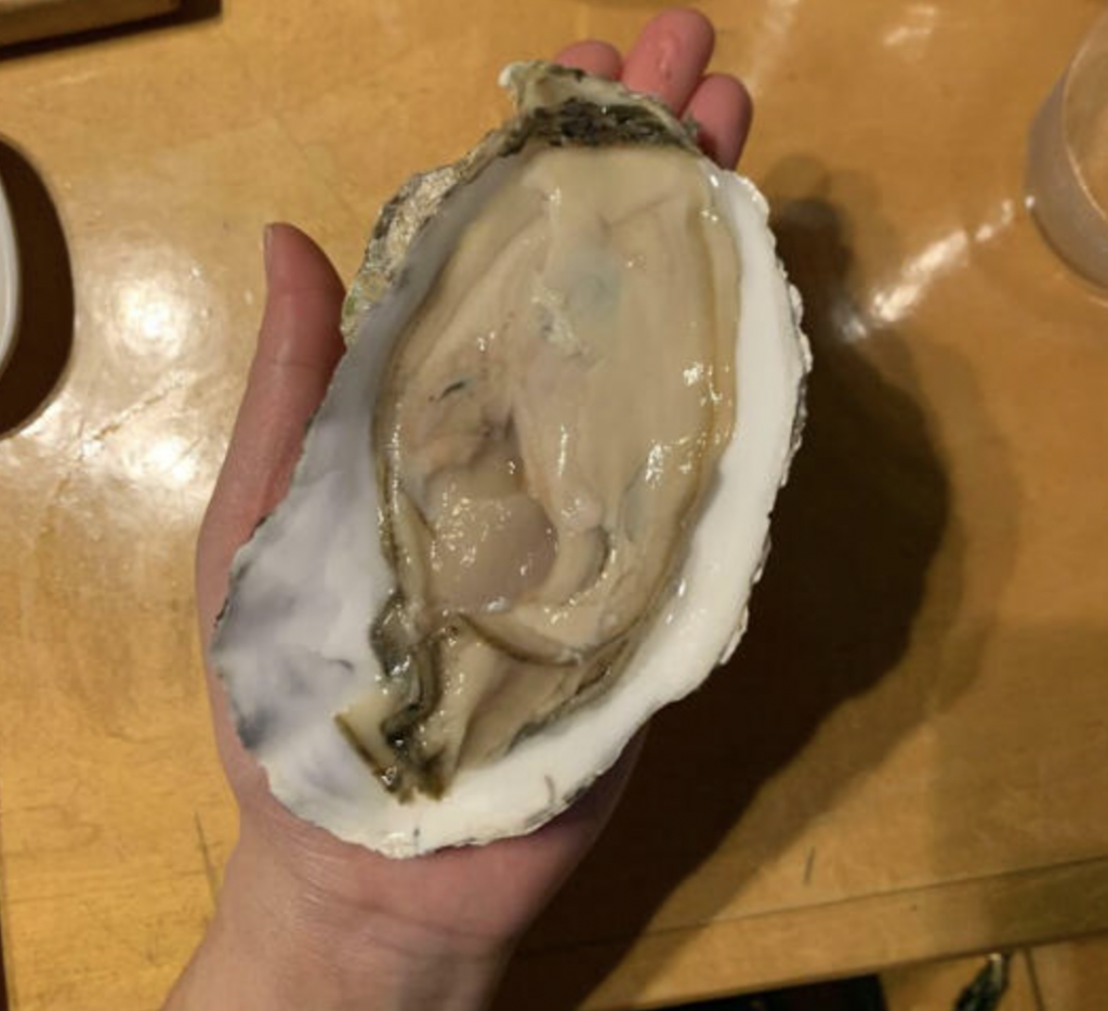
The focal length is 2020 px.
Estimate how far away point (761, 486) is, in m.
0.40
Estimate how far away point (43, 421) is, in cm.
51.3
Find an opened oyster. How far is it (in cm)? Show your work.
Position in the image: (522, 478)
Opposite edges: (361, 839), (677, 125)
Size in the image = √((677 - 361)² + (839 - 125)²) = 781 px
Actual size ≈ 15.6 cm
Depth = focal length × actual size / size in the image = 2020 × 15.6 / 781 = 40.3 cm
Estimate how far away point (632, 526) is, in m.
0.41
